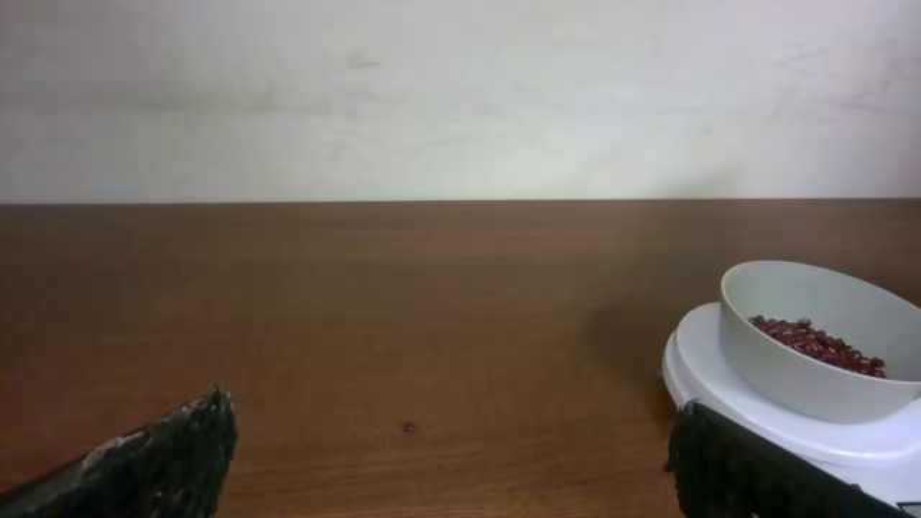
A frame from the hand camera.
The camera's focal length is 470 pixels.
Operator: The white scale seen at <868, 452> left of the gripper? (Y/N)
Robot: N
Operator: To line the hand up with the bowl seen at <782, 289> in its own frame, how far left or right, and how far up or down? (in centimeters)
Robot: It's 23.3 cm right and 9.5 cm down.
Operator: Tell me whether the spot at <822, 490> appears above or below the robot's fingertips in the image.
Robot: In the image, the spot at <822, 490> is below the robot's fingertips.
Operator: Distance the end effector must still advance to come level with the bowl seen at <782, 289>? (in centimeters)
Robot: 22.2 cm in the pointing direction.
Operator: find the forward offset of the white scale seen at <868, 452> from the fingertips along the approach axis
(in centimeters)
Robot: I'd say 11.1 cm.
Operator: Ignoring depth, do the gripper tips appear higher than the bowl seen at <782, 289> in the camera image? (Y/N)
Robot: N.
